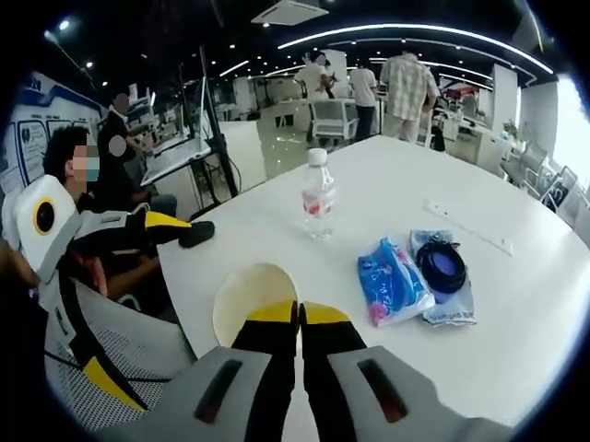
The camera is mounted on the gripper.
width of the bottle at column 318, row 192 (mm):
56
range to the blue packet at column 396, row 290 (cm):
24.3
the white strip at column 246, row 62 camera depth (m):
4.329
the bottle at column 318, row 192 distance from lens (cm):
32.0
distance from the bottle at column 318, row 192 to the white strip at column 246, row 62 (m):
6.322
